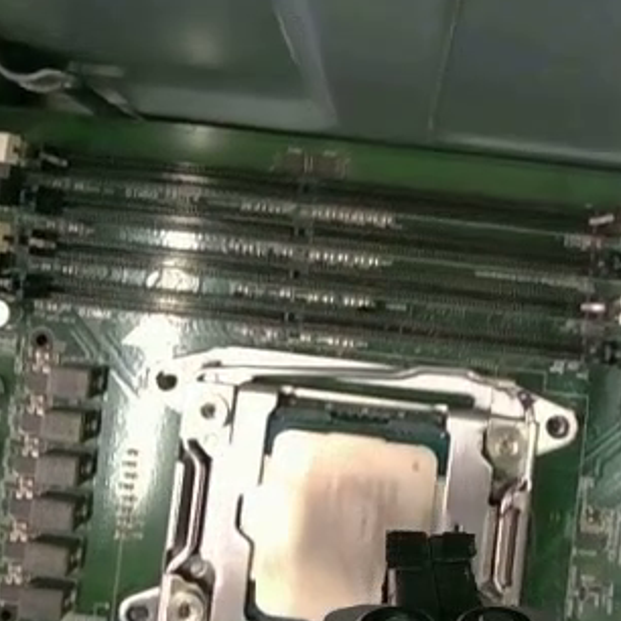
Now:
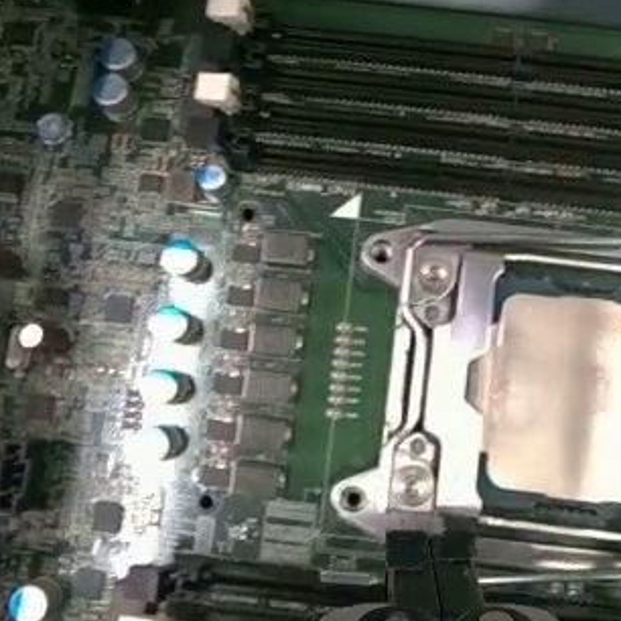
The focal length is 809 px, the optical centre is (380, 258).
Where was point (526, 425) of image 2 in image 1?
[293, 555]
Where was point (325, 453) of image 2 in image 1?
[114, 571]
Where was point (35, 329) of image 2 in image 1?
out of view
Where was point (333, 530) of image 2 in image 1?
out of view
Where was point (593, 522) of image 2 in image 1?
out of view
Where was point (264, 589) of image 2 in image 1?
out of view
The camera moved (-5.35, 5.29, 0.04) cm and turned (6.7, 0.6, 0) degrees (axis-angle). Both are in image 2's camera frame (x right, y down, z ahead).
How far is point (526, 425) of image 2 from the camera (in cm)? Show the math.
Match in image 1: (293, 555)
Lens distortion: small
Without the rotation = (293, 555) rotated by (-6.7, -0.6, 0) degrees = (280, 668)
Parallax in x = 280 - 526 = -246 px
Pixels from centre = 280 - 380 = -100 px
Depth = (focal length * move right - pixels from centre * move ahead) / parallax = (809 * (-5.35) - (-100) * 0.04) / (-246) = (-4328.15 - (-4)) / (-246) = -4324.15 / (-246) = 17.6 cm
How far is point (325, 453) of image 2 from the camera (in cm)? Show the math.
Match in image 1: (114, 571)
Lens distortion: small
Without the rotation = (114, 571) rotated by (-6.7, -0.6, 0) degrees = (90, 687)
Parallax in x = 90 - 325 = -235 px
Pixels from centre = 90 - 380 = -290 px
Depth = (focal length * move right - pixels from centre * move ahead) / parallax = (809 * (-5.35) - (-290) * 0.04) / (-235) = (-4328.15 - (-11.6)) / (-235) = -4316.55 / (-235) = 18.4 cm
